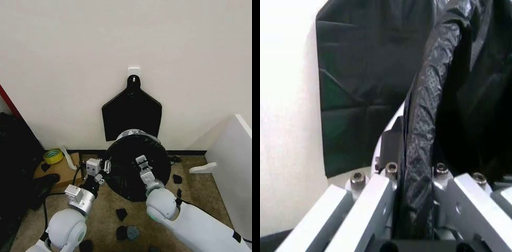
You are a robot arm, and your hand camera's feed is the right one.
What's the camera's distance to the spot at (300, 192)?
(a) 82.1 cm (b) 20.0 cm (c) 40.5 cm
c

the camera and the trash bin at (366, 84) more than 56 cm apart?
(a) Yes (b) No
b

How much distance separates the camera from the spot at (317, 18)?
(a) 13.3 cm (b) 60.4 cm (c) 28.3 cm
c

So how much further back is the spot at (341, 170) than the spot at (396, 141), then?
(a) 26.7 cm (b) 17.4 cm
a

